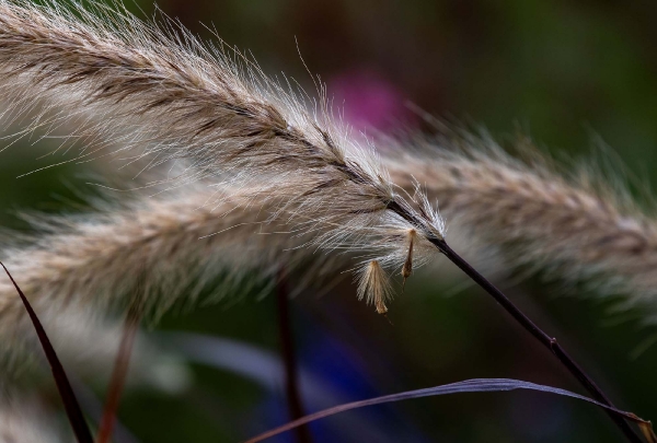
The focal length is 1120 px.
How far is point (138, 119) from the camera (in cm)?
26.7
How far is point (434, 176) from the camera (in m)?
0.365
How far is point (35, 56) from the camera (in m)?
0.257
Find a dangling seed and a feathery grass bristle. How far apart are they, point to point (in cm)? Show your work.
Dangling seed: pixel (408, 258), depth ≈ 24.9 cm
Feathery grass bristle: pixel (375, 286), depth ≈ 25.1 cm
Difference in the image plane ≈ 1.0 cm
Depth difference = 25.1 - 24.9 = 0.2 cm
Total distance = √(difference in the image plane² + depth difference²) = √(1.0² + 0.2²) = 1.0 cm
